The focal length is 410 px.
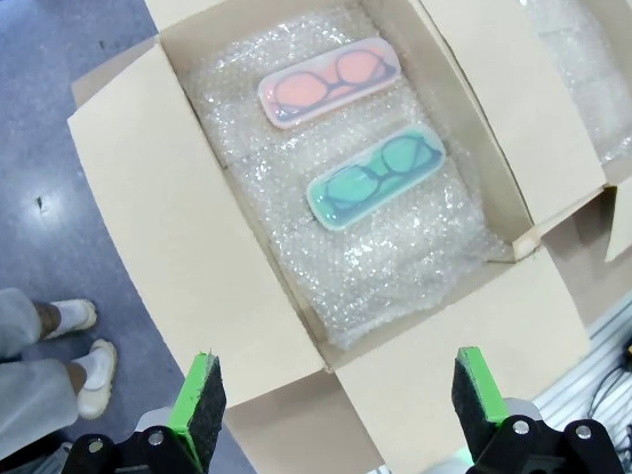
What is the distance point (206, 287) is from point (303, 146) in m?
0.194

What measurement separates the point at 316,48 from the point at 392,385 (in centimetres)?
37.2

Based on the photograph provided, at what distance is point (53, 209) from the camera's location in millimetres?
1151

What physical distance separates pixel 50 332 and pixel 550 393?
1171 mm

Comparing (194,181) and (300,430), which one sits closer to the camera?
(194,181)

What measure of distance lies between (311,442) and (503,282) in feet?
0.923

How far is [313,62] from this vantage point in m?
0.435

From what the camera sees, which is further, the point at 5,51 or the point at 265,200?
the point at 5,51

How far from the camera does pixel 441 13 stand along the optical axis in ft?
1.241

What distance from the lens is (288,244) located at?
429 millimetres

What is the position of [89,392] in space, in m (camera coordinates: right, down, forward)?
(-0.648, 0.436, 1.000)

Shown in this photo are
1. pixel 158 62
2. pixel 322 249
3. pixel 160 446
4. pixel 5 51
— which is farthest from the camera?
pixel 5 51

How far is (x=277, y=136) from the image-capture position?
17.51 inches

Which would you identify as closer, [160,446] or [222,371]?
[160,446]

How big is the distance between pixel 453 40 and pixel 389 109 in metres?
0.110

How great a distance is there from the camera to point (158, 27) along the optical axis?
1.055 feet

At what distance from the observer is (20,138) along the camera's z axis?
1.143m

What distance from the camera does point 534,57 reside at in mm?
387

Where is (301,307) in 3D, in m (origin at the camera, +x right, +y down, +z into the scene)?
(-0.015, 0.073, 0.421)

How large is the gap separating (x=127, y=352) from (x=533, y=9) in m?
1.336

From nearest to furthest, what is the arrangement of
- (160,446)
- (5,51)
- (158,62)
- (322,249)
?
(160,446) → (158,62) → (322,249) → (5,51)

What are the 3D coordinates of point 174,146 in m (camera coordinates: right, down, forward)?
(-0.122, -0.078, 0.338)

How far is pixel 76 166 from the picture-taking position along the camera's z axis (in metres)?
1.167
